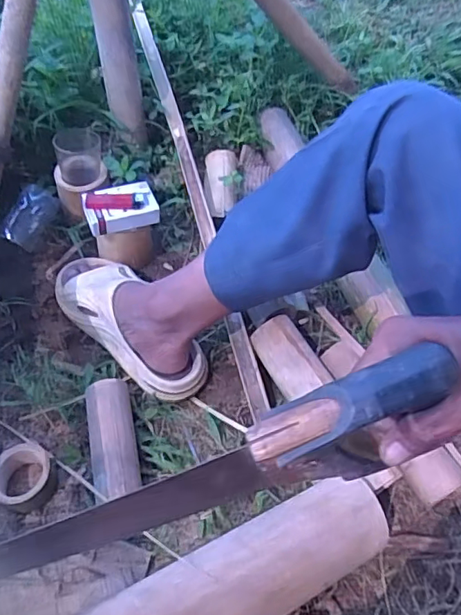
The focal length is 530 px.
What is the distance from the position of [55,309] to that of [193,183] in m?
0.285

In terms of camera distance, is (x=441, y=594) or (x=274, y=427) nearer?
(x=274, y=427)

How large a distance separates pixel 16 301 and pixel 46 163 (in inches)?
11.41

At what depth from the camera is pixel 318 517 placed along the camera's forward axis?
54.5 centimetres

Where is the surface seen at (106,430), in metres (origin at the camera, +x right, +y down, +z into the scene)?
(-0.141, 0.139, 0.616)

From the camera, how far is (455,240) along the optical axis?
44.2 centimetres

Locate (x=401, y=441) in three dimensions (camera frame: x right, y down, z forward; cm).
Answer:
(10.0, 7.8, 31.4)

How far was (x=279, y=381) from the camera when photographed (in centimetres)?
67.8

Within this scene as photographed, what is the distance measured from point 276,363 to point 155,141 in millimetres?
462

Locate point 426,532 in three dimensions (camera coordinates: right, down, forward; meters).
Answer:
(0.228, 0.260, 0.632)

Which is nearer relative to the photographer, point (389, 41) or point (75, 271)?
point (75, 271)

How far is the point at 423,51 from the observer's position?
1026 mm

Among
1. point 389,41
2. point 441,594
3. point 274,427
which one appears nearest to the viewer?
point 274,427

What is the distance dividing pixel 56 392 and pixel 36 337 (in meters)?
0.107

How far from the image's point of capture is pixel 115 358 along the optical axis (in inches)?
28.00

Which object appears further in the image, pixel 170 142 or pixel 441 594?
pixel 170 142

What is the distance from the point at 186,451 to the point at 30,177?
548mm

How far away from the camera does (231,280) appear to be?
58.3cm

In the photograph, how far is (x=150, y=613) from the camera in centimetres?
47.1

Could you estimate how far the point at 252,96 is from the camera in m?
0.916

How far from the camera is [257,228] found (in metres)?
0.552

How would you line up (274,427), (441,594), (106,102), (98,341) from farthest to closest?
(106,102)
(98,341)
(441,594)
(274,427)

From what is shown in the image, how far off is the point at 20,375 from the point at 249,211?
14.20 inches
